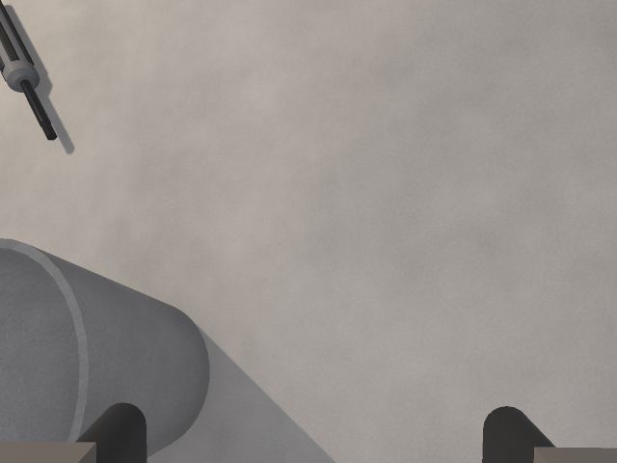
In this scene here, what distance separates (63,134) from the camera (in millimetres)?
275

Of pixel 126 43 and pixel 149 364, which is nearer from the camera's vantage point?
pixel 149 364

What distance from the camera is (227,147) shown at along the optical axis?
23.4 cm

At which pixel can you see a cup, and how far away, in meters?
(113,347), 0.149 meters

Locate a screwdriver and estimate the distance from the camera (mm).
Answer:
[21,70], 276 mm

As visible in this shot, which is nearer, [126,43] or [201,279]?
[201,279]

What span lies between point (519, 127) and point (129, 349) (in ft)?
0.51

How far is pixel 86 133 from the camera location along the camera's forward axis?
0.27 m

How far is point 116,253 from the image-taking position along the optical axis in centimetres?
24.4

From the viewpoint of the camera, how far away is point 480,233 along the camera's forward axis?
0.18 meters

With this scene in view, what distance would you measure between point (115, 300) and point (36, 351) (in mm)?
70

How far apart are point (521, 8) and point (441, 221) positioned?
0.291 feet

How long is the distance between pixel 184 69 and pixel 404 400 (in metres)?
0.18

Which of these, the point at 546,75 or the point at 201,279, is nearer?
the point at 546,75

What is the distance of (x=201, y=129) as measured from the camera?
241mm

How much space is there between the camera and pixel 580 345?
0.17 metres

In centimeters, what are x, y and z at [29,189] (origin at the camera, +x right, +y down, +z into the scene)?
(-15.0, -2.3, 27.5)

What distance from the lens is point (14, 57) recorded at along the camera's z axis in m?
0.28

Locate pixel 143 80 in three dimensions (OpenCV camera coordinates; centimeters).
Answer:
(-8.5, -7.7, 26.2)
